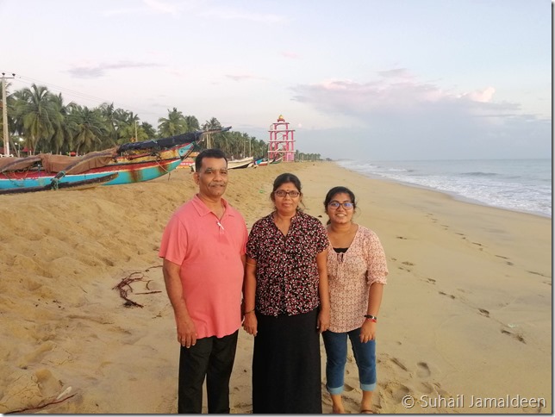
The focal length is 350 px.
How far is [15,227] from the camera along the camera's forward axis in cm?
503

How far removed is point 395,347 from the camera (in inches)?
130

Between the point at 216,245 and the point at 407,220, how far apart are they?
930 centimetres

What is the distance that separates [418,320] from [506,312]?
1.20 meters

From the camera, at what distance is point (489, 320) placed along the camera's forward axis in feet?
12.8

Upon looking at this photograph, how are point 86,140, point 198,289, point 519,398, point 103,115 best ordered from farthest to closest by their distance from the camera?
point 103,115
point 86,140
point 519,398
point 198,289

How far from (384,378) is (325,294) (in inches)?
47.1

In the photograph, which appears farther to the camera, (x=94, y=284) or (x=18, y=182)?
(x=18, y=182)

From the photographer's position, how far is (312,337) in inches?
85.3

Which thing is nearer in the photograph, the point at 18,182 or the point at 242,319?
the point at 242,319

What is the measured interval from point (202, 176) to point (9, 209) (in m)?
4.97

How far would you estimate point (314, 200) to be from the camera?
14344mm

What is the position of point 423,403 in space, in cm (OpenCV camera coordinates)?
(109, 146, 259)

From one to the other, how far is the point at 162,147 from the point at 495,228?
12022mm

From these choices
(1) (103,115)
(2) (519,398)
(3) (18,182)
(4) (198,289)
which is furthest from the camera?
(1) (103,115)

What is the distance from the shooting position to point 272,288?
208 centimetres

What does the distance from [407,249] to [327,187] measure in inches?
608

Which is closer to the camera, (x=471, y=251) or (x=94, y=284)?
(x=94, y=284)

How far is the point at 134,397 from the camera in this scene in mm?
2461

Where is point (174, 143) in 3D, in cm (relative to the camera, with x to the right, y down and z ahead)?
(-402, -254, 1355)

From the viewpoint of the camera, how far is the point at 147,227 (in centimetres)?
702

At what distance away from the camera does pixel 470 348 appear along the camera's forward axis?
131 inches

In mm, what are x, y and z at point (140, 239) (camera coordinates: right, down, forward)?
(-2448, 560, 6188)
